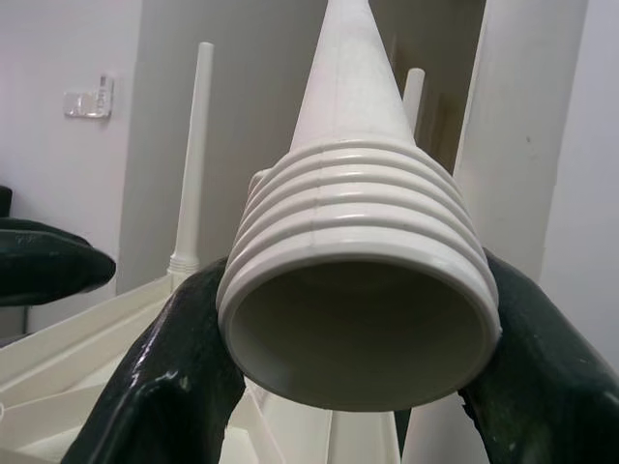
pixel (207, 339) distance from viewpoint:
0.06 m.
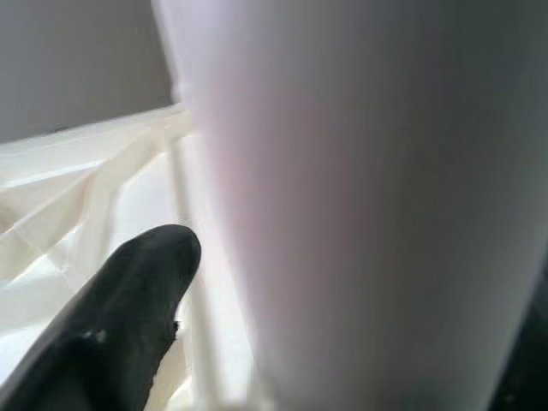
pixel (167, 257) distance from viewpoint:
0.08 m.
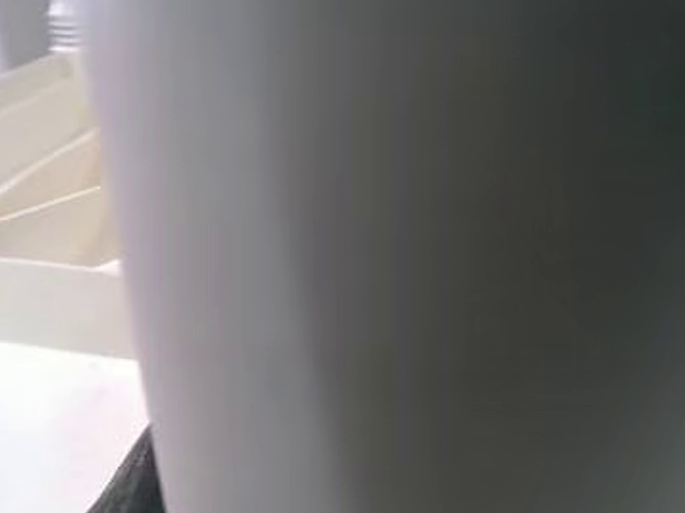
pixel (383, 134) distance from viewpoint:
0.04 m.
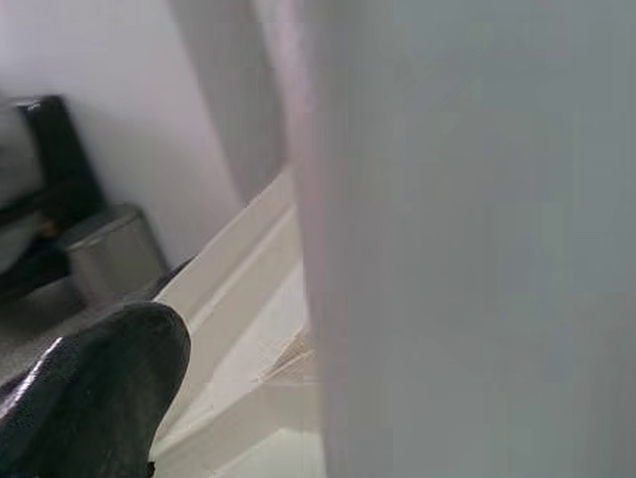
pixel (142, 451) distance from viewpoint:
0.08 m.
